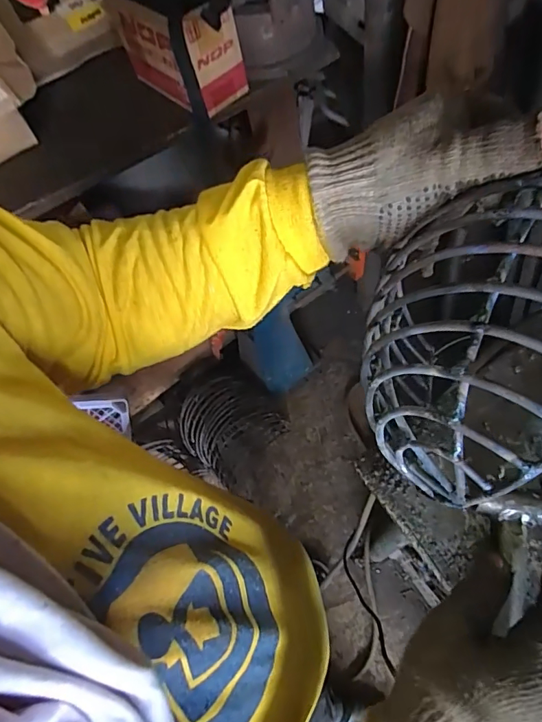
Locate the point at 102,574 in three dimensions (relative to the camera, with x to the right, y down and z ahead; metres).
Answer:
(-0.071, 0.095, 0.196)

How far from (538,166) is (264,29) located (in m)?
0.797

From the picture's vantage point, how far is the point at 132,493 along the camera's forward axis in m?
0.231

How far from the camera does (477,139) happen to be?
240mm

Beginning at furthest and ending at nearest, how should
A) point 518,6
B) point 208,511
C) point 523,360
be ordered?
point 518,6 → point 523,360 → point 208,511

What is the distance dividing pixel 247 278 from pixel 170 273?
51 mm

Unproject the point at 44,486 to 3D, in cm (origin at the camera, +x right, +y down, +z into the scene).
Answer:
(-9.0, 5.4, 19.2)

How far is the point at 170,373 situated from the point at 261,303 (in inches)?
43.89

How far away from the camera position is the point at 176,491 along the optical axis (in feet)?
0.856

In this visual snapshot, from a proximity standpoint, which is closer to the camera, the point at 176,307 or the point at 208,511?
the point at 208,511

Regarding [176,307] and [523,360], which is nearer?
[176,307]

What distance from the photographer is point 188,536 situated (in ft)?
0.850

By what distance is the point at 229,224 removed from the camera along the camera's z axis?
30.5cm

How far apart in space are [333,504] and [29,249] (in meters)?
1.147

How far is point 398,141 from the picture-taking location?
26.4 cm

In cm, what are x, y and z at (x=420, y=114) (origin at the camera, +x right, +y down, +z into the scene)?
(8.5, -13.1, 26.5)

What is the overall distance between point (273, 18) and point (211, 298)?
2.399ft

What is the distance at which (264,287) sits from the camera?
0.323m

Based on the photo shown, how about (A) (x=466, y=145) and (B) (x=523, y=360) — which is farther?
(B) (x=523, y=360)

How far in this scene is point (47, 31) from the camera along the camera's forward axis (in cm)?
98.0

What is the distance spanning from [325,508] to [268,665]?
104.1 cm

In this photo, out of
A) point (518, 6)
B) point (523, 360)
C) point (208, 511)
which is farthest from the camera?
point (518, 6)

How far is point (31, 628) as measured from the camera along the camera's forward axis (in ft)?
0.456
